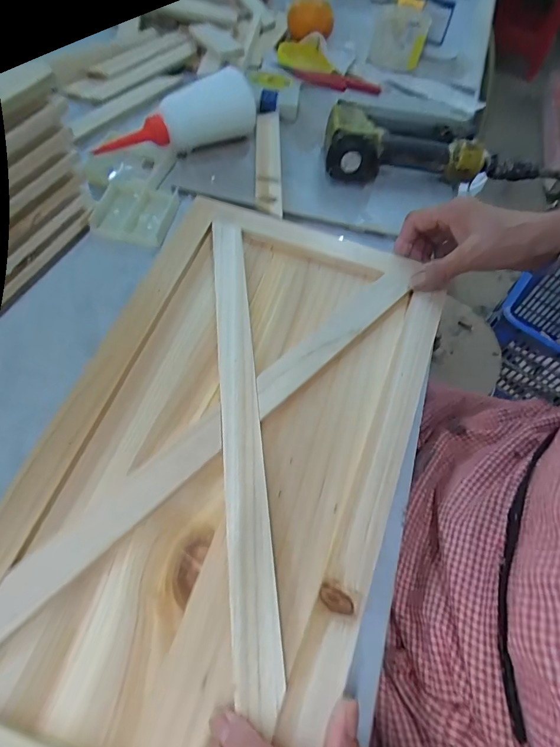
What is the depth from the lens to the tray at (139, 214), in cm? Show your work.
Opposite edges: (95, 204), (172, 222)
True span parallel to the image plane ~ 7.9 cm
Span in the image = sqrt((172 - 95)**2 + (222 - 204)**2) = 79 px
Focal length ~ 410 px
Distance = focal length * true span / span in the image = 410 * 7.9 / 79 = 41.0 cm
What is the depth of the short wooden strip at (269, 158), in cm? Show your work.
Opposite edges: (265, 113), (269, 214)
True span parallel to the image plane ~ 11.3 cm
Span in the image = sqrt((269 - 265)**2 + (214 - 113)**2) = 101 px
Distance = focal length * true span / span in the image = 410 * 11.3 / 101 = 45.9 cm
